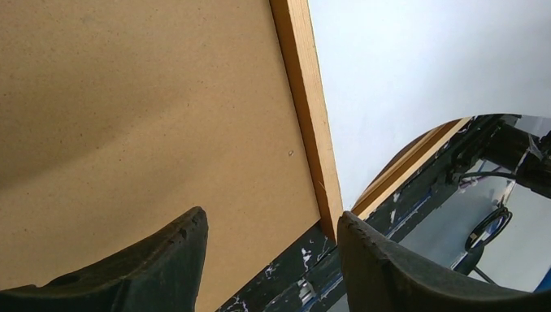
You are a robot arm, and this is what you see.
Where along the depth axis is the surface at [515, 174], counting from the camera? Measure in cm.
51.8 centimeters
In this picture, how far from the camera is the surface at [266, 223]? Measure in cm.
28.4 centimeters
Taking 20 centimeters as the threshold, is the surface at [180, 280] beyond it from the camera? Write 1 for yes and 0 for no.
0
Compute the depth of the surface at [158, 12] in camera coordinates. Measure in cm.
16.0 centimeters
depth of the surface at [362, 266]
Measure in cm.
10.3 centimeters
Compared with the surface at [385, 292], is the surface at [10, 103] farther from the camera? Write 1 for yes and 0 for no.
1
